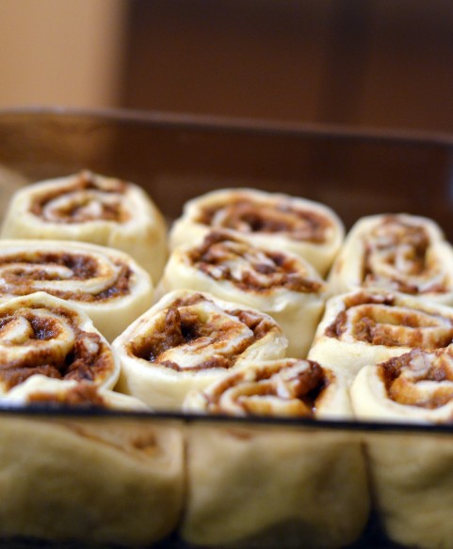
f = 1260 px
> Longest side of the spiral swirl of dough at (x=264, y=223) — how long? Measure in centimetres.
Approximately 7.7 cm
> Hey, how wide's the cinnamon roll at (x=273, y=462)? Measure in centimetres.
Approximately 5.9 cm
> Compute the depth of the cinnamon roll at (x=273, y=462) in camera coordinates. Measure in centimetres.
Approximately 38.9 cm
